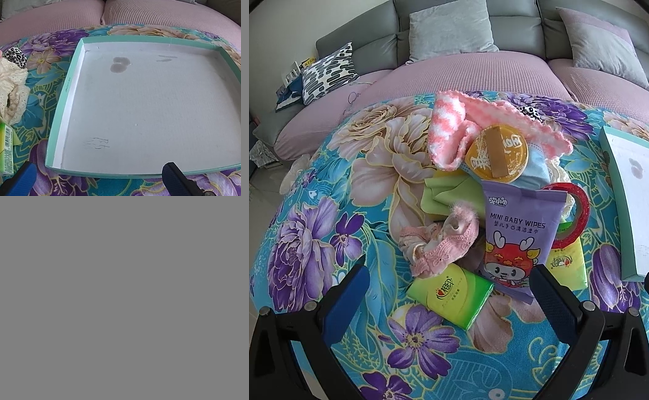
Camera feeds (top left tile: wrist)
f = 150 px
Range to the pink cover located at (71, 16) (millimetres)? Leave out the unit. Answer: 468
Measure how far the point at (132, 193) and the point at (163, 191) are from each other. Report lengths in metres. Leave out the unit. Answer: 0.033
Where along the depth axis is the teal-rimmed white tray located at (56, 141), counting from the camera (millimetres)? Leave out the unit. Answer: 147
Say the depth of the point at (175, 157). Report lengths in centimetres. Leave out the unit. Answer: 15.2
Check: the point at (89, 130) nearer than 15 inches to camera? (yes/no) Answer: Yes
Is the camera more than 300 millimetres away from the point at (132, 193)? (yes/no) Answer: No
